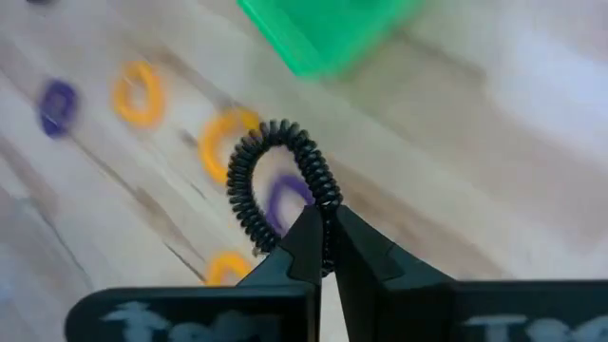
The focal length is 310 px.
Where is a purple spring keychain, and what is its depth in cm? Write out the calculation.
Position in the image: (58, 105)
Opposite edges: (50, 135), (63, 82)
Size in the image = √((63 − 50)² + (135 − 82)²) = 55 px
Real size ≈ 5.3 cm
Depth = focal length × real size ÷ size in the image = 310 × 5.3 ÷ 55 = 29.9 cm
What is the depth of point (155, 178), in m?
0.26
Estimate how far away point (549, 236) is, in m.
0.17
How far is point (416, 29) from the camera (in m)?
0.20
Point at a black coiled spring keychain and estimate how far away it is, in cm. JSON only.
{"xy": [281, 134], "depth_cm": 12.0}
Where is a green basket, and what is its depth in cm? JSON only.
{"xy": [319, 32], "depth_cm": 21.0}
